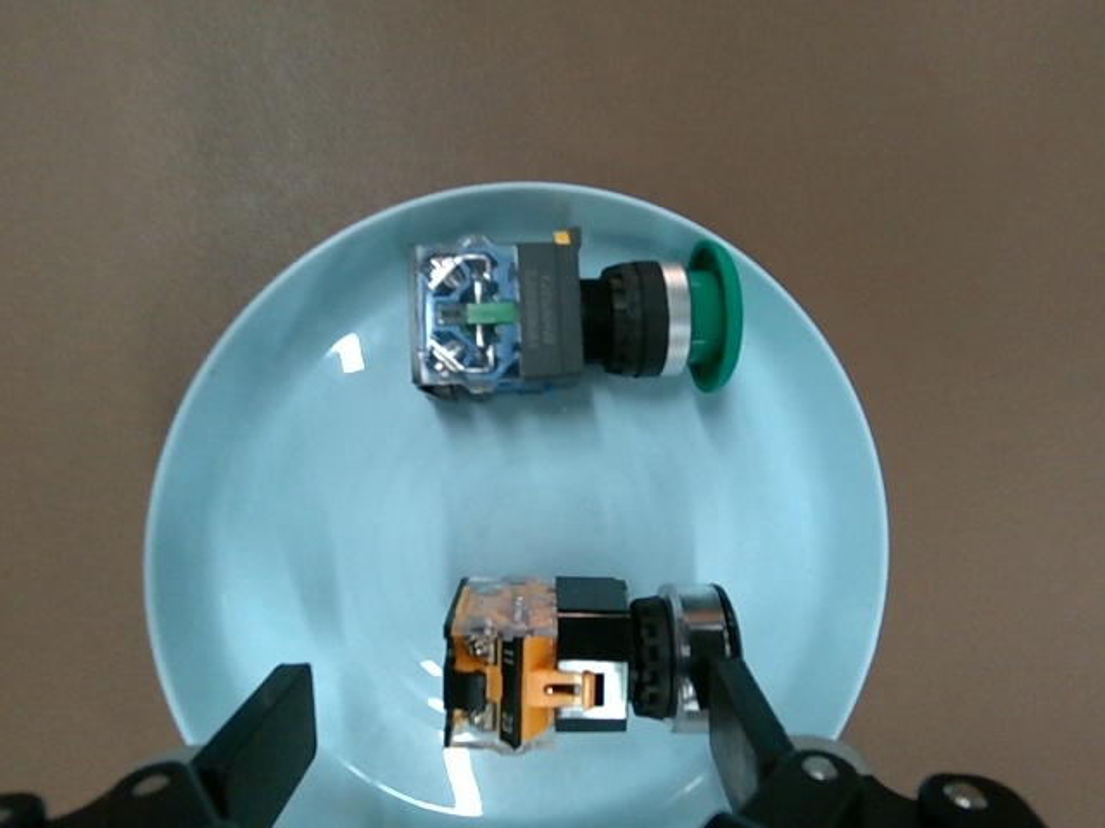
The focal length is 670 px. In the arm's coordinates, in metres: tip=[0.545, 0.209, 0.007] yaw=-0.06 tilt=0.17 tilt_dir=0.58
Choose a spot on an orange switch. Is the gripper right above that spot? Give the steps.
Orange switch: pixel (553, 682)
Spot straight below the gripper: (515, 674)
Offset right in the picture: about 0.007 m
Offset up in the picture: about 0.003 m
Picture right, in the arm's axes = (cos(yaw), sin(yaw)) = (cos(-0.06), sin(-0.06)) = (0.998, -0.060)
Picture up, in the arm's axes = (-sin(yaw), cos(yaw)) = (0.060, 0.998)
Move = offset right * picture right + offset up * picture up = 0.007 * (0.998, -0.060) + 0.003 * (0.060, 0.998) = (0.007, 0.003) m
New position = tip + move = (0.545, 0.209) + (0.007, 0.003) = (0.552, 0.212) m
Distance to move = sqrt(0.007^2 + 0.003^2) = 0.008 m
Lined up (within 0.02 m)? 0.008 < 0.02, so yes
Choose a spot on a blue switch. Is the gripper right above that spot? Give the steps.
Blue switch: pixel (536, 319)
Spot straight below the gripper: (515, 674)
Offset right in the picture: about 0.005 m
Offset up in the picture: about 0.085 m
Picture right, in the arm's axes = (cos(yaw), sin(yaw)) = (cos(-0.06), sin(-0.06)) = (0.998, -0.060)
Picture up, in the arm's axes = (-sin(yaw), cos(yaw)) = (0.060, 0.998)
Move = offset right * picture right + offset up * picture up = 0.005 * (0.998, -0.060) + 0.085 * (0.060, 0.998) = (0.010, 0.085) m
New position = tip + move = (0.545, 0.209) + (0.010, 0.085) = (0.555, 0.294) m
Distance to move = sqrt(0.010^2 + 0.085^2) = 0.086 m
Lined up (within 0.02 m)? 0.086 >= 0.02, so no
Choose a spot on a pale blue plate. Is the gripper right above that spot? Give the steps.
Pale blue plate: pixel (259, 570)
Spot straight below the gripper: (515, 674)
Offset right in the picture: about -0.065 m
Offset up in the picture: about 0.025 m
Picture right, in the arm's axes = (cos(yaw), sin(yaw)) = (cos(-0.06), sin(-0.06)) = (0.998, -0.060)
Picture up, in the arm's axes = (-sin(yaw), cos(yaw)) = (0.060, 0.998)
Move = offset right * picture right + offset up * picture up = -0.065 * (0.998, -0.060) + 0.025 * (0.060, 0.998) = (-0.063, 0.029) m
New position = tip + move = (0.545, 0.209) + (-0.063, 0.029) = (0.482, 0.238) m
Distance to move = sqrt((-0.063)^2 + 0.029^2) = 0.069 m
Lined up (within 0.02 m)? 0.069 >= 0.02, so no
